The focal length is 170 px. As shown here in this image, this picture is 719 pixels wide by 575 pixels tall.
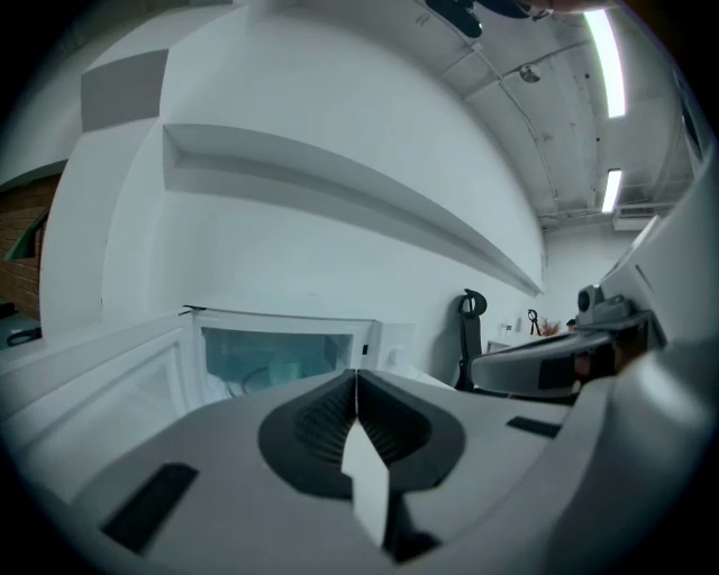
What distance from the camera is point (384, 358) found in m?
0.330

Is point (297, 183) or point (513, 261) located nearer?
point (297, 183)

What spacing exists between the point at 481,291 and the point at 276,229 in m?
1.392

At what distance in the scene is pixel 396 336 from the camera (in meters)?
0.341

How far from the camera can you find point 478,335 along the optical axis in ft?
3.269

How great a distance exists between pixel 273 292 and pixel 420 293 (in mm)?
659

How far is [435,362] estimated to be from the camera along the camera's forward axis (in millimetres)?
906

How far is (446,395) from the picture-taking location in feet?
0.200

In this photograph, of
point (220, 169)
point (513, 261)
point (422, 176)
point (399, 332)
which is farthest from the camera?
point (513, 261)

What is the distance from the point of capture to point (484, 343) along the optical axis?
1.241 metres

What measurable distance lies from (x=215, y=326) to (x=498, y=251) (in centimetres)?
154.4

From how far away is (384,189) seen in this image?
0.604 metres

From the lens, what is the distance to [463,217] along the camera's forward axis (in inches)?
29.32

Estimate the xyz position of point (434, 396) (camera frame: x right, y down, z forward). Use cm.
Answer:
(3.2, 4.7, 6.2)

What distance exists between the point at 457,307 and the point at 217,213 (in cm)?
126.7

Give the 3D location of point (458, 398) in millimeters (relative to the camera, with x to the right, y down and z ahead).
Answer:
(42, 47, 58)

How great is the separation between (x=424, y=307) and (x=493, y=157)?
1683 millimetres

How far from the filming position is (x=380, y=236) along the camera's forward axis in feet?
2.289

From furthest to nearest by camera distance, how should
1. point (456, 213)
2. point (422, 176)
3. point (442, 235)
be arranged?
point (442, 235) > point (456, 213) > point (422, 176)

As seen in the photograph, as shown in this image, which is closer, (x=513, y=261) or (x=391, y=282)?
(x=391, y=282)

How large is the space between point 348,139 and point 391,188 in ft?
0.770

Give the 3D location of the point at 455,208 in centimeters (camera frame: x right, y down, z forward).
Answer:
(46.2, -38.1, 71.1)

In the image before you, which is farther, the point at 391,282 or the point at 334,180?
the point at 391,282
